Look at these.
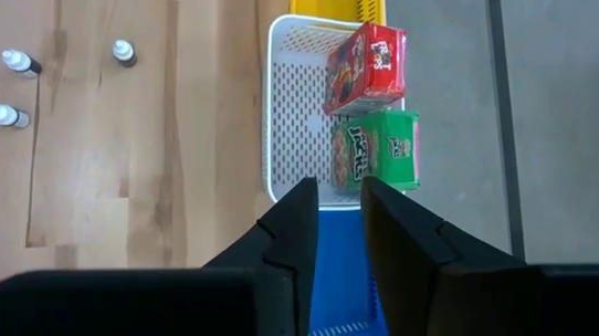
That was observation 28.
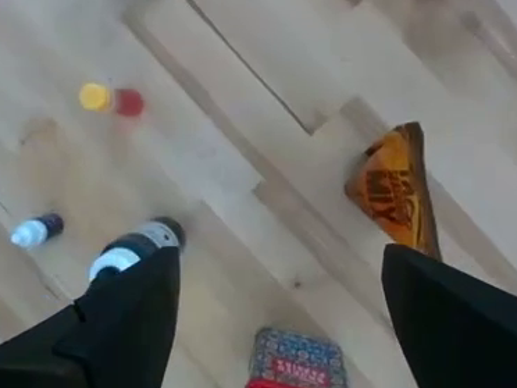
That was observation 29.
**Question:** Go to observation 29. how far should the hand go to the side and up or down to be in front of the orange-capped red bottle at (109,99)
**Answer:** left by 3.7in / up by 0.5in

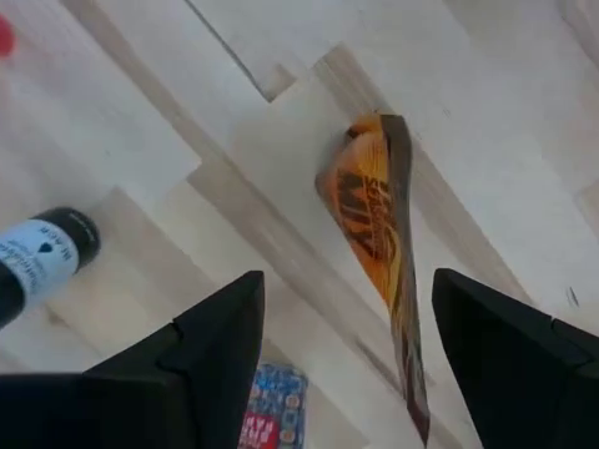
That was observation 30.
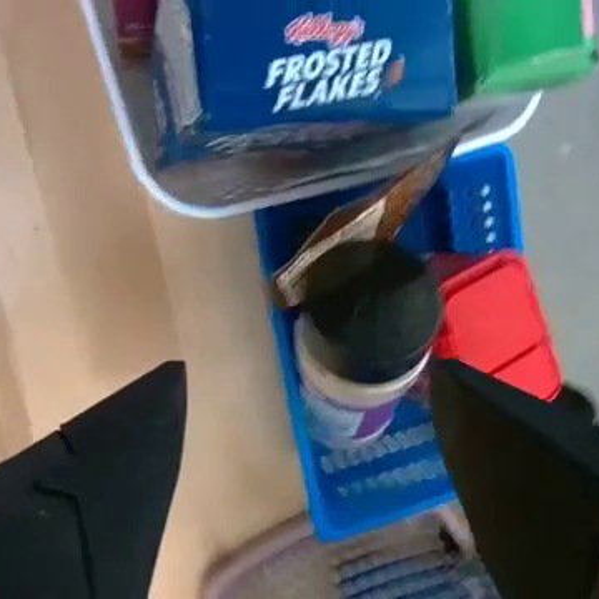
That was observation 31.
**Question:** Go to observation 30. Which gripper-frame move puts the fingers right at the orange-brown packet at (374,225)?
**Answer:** right by 0.3in / up by 0.1in / forward by 1.5in

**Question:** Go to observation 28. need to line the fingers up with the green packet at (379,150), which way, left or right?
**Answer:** right

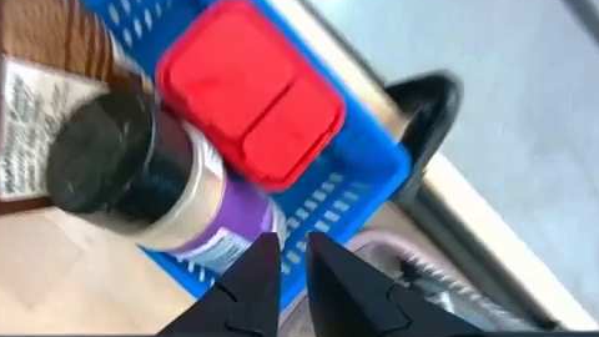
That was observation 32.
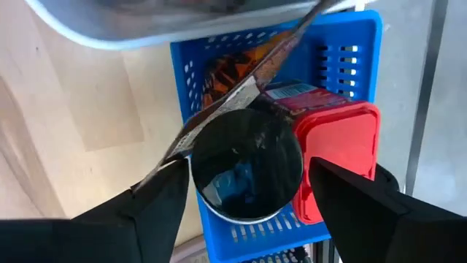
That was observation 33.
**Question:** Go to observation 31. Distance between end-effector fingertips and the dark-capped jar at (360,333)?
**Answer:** 2.0in

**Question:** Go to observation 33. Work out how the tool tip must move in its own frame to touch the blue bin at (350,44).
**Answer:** right by 2.5in / up by 2.1in / forward by 2.3in

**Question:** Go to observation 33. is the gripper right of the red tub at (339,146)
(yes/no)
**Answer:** no

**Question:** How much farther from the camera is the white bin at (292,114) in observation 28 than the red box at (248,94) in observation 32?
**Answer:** 11.3in

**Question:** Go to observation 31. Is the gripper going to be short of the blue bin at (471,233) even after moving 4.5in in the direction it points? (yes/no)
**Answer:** yes

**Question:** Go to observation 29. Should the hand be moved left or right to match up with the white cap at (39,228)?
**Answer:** left

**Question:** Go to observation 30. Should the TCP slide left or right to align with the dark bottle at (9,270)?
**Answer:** left

